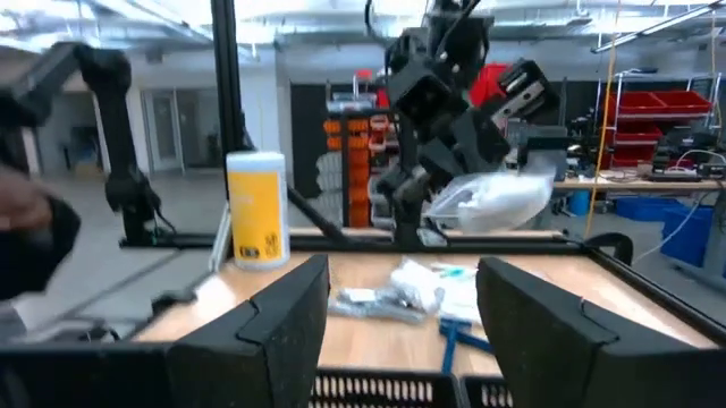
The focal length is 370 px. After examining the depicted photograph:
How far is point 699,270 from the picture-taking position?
8.404 feet

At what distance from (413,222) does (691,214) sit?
3021mm

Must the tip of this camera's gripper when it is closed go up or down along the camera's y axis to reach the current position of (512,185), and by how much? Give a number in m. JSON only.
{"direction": "up", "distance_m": 0.032}

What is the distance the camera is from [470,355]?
425 mm

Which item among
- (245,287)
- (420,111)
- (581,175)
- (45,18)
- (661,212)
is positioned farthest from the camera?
(45,18)

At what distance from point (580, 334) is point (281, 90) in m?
5.584

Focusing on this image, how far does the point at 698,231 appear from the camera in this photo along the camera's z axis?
8.730 ft

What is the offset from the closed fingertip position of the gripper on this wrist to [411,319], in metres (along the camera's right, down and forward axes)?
(0.052, 0.136, 0.388)

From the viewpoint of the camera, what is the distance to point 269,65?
518.3 centimetres

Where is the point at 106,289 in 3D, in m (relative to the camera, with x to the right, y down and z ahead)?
(-1.793, 0.585, 2.509)

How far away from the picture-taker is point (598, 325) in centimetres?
6.3

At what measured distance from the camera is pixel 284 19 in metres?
5.020

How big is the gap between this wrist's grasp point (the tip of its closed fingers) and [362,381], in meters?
0.252

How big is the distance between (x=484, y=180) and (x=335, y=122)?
8.792 feet

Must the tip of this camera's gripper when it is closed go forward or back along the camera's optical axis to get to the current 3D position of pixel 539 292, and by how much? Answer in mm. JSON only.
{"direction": "back", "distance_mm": 32}

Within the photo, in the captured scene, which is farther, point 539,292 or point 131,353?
point 539,292

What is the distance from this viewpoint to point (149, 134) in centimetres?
529.4

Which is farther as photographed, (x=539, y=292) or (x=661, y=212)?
(x=661, y=212)

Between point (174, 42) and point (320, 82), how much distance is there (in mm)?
2171

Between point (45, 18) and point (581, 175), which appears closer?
point (581, 175)

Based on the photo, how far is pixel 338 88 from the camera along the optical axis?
4.937m

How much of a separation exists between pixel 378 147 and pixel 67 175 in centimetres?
478.6

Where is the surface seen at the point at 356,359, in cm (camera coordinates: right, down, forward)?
(-0.9, 17.7, 41.8)

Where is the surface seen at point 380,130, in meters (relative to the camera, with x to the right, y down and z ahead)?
(0.119, -0.566, 2.791)

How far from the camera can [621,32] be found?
4586mm

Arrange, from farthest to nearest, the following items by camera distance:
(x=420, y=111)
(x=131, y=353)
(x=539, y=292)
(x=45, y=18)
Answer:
(x=45, y=18) → (x=420, y=111) → (x=539, y=292) → (x=131, y=353)

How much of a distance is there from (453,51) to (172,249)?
72.0 centimetres
